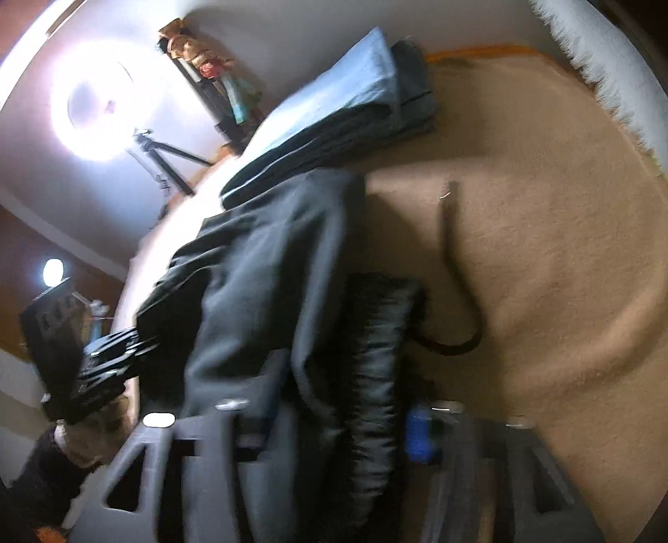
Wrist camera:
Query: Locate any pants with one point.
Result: (259, 292)
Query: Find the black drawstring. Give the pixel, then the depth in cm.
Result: (451, 272), 12.7 cm
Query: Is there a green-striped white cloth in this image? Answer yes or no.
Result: No
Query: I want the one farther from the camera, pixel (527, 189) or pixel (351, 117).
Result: Pixel (351, 117).
